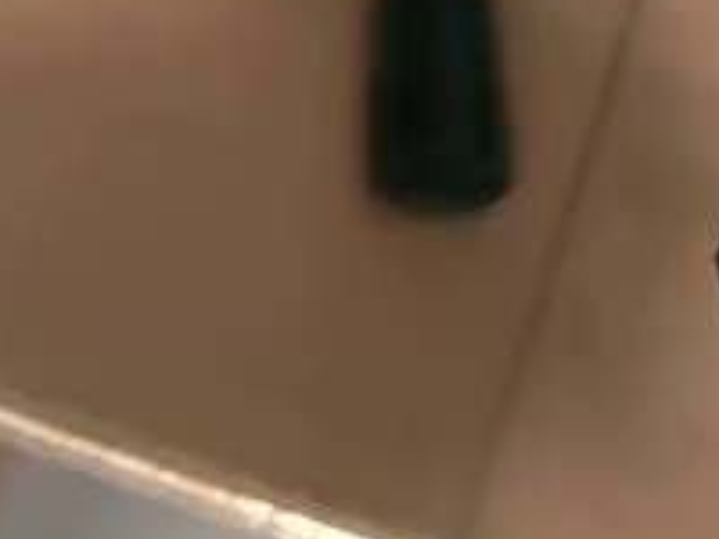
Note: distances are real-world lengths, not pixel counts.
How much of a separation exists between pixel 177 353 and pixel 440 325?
45mm

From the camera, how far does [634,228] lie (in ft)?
0.70

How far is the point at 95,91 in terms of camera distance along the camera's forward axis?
0.20 metres

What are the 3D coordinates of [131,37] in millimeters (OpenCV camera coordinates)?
(-40, -41, 200)

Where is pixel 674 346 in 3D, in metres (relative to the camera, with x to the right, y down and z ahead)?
(0.053, 0.013, 0.210)

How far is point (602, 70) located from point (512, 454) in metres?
0.07

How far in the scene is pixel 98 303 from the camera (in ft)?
0.63

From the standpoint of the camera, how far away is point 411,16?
20.7 cm

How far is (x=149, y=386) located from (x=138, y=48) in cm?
5.9

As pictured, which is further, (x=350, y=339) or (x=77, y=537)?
(x=77, y=537)

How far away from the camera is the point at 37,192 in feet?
0.63

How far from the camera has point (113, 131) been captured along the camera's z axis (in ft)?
0.65

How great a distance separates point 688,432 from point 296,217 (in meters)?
0.08

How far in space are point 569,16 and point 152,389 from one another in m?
0.10

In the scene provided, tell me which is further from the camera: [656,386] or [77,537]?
[77,537]

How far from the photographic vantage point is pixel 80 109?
0.643ft

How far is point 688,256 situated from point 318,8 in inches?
3.09

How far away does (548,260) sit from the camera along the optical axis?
0.684 ft

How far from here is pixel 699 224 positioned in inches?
8.50

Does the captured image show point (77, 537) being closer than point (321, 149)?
No

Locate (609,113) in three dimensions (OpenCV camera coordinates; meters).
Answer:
(0.044, -0.028, 0.216)
